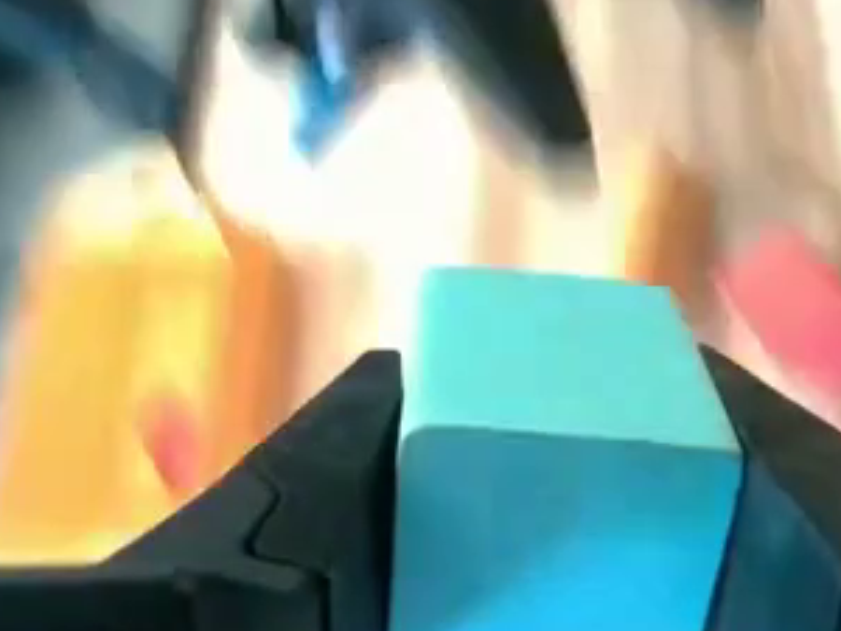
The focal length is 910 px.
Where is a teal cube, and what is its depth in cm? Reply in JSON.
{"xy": [567, 452], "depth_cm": 7.8}
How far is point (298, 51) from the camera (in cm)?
24.4
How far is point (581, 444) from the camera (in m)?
0.08
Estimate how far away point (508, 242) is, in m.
0.39
